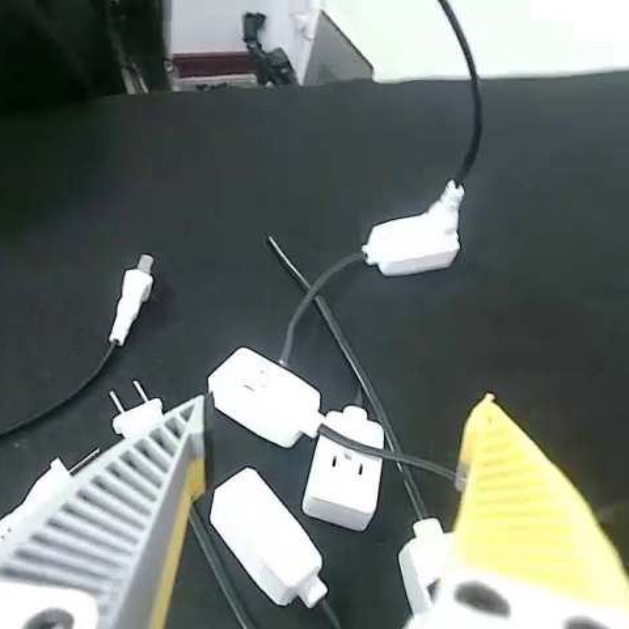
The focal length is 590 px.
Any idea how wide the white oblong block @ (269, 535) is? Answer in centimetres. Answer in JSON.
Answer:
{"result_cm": 2.9}
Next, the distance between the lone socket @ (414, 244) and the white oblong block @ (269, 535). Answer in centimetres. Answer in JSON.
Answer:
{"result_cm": 19.6}
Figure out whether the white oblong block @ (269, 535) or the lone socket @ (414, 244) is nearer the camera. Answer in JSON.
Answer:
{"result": "white oblong block"}
